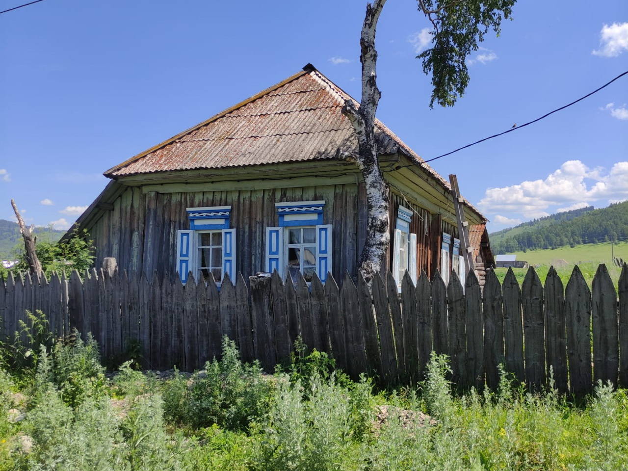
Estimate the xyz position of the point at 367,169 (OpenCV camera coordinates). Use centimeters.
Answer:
(78, -96, 674)

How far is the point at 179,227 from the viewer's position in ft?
30.5

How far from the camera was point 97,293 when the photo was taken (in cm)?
691

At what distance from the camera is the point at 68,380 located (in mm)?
5340

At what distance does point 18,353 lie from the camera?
22.0ft

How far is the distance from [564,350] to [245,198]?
6.06 metres

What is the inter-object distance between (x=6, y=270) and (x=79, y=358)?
5779 millimetres

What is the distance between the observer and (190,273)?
6520mm

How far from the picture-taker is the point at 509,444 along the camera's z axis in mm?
2914

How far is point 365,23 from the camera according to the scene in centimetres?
713

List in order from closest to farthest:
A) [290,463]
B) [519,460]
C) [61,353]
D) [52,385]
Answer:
[290,463]
[519,460]
[52,385]
[61,353]

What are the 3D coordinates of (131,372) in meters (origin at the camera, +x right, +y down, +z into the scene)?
(-1.89, 1.42, 4.79)

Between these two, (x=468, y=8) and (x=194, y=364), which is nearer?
(x=194, y=364)

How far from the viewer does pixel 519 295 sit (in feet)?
15.5

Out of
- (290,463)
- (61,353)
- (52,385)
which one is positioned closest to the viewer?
(290,463)

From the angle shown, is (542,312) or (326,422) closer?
(326,422)

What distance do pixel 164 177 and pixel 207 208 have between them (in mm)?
1039

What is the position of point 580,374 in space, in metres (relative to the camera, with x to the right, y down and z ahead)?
(2.60, 1.35, 4.50)

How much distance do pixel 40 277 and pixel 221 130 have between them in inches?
177

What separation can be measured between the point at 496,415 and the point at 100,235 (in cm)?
918

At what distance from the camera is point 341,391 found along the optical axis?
439cm

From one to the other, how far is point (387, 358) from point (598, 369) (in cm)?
207
